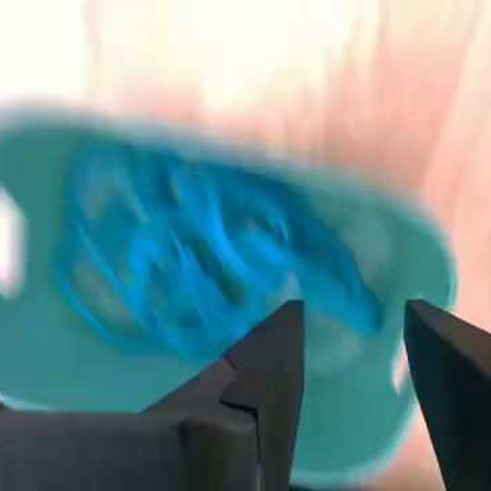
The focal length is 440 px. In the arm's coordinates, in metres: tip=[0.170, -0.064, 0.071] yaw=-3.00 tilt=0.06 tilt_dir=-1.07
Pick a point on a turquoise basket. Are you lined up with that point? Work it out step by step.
Turquoise basket: pixel (38, 359)
Spot straight below the gripper: (343, 248)
Offset right in the image ~ -0.112 m
Offset up in the image ~ -0.036 m
Image right, in the arm's axes = (cos(yaw), sin(yaw)) = (cos(-3.00), sin(-3.00)) = (-0.990, -0.141)
Image up, in the arm's axes = (-sin(yaw), cos(yaw)) = (0.141, -0.990)
Move = offset right * image right + offset up * image up = -0.112 * (-0.990, -0.141) + (-0.036) * (0.141, -0.990) = (0.106, 0.051) m
Target = tip + move = (0.170, -0.064) + (0.106, 0.051) = (0.276, -0.013) m
Length of the move = sqrt(0.106**2 + 0.051**2) = 0.118 m
Lined up (within 0.02 m)? 0.118 >= 0.02, so no
